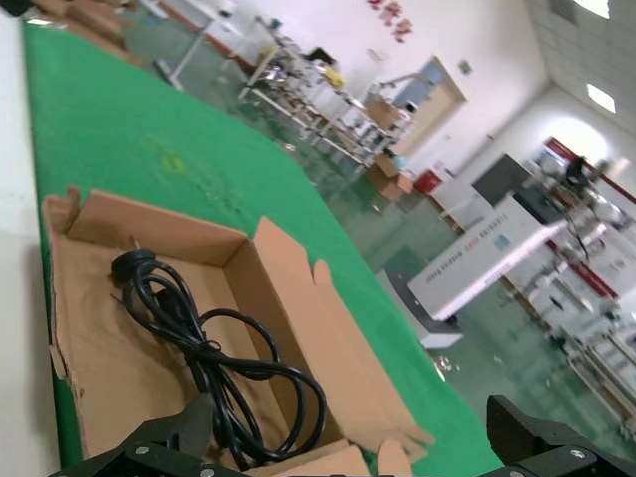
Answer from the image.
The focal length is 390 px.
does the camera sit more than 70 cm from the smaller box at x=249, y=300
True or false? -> false
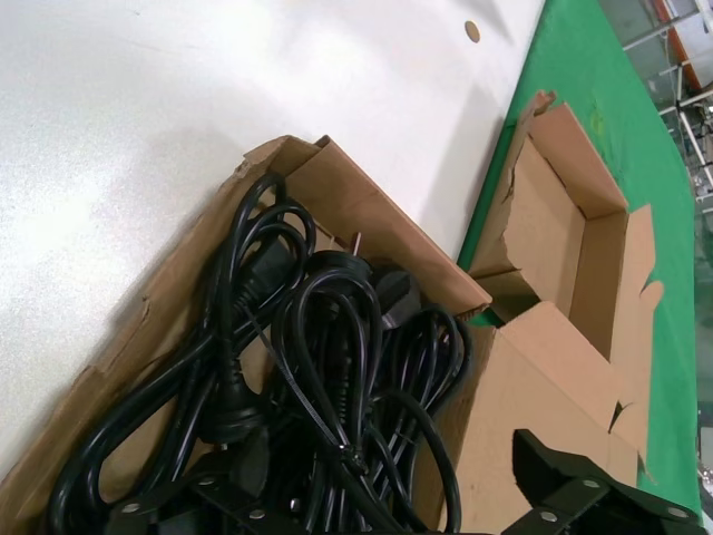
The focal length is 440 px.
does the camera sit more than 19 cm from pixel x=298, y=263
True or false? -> true
